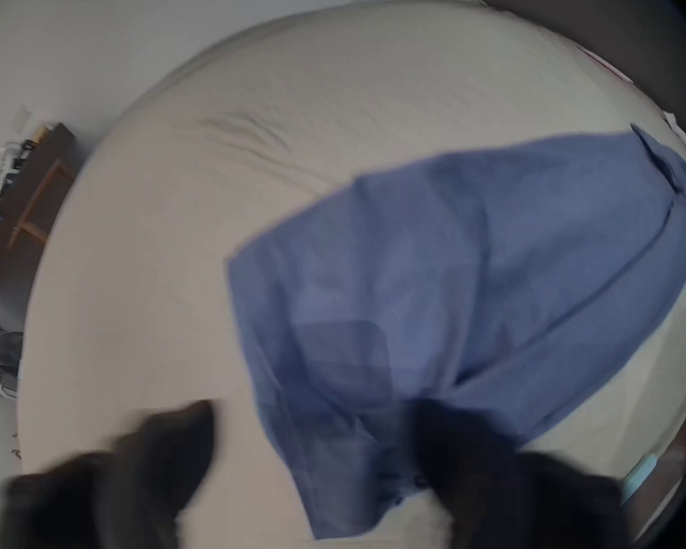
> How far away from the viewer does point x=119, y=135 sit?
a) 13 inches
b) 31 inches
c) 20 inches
c
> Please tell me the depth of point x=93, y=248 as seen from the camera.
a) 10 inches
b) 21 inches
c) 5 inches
a
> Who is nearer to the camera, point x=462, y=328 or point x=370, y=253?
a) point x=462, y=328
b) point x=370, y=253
a
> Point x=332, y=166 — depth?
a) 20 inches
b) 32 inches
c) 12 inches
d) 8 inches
d
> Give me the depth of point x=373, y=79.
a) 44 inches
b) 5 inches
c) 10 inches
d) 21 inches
c
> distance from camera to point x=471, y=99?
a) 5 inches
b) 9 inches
b
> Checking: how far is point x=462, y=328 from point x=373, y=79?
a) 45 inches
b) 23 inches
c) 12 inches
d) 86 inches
c
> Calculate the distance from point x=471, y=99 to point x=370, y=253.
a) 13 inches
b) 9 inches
b
